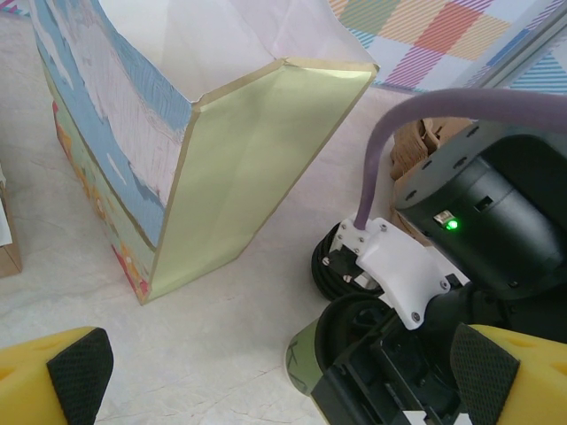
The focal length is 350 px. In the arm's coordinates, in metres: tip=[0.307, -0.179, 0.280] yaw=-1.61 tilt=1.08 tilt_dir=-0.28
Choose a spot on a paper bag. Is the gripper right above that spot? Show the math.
Paper bag: pixel (239, 168)
Where the gripper would land: (155, 407)
Gap right in the picture ≈ -0.001 m
Gap up in the picture ≈ 0.098 m
Picture right, in the arm's axes = (cos(yaw), sin(yaw)) = (cos(-1.61), sin(-1.61)) = (-0.039, -0.999)
Picture up, in the arm's axes = (-sin(yaw), cos(yaw)) = (0.999, -0.039)
Move = gap right × picture right + gap up × picture up = -0.001 × (-0.039, -0.999) + 0.098 × (0.999, -0.039) = (0.098, -0.003) m
New position = tip + move = (0.307, -0.179) + (0.098, -0.003) = (0.405, -0.182) m
Length of the move = √(0.098² + (-0.003)²) = 0.098 m
Lined up (within 0.02 m)? 0.098 ≥ 0.02, so no
